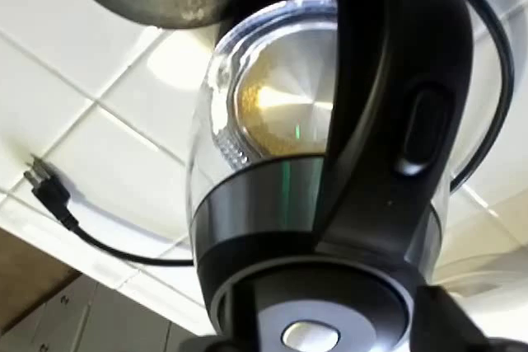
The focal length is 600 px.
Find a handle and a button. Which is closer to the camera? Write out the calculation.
Handle: at (403, 83), depth ~ 24.4 cm
Button: at (310, 338), depth ~ 29.8 cm
Comparison: 24.4 < 29.8
Closer to the camera: handle
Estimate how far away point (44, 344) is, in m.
2.11
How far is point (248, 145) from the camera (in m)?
0.39
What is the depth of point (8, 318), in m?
2.58
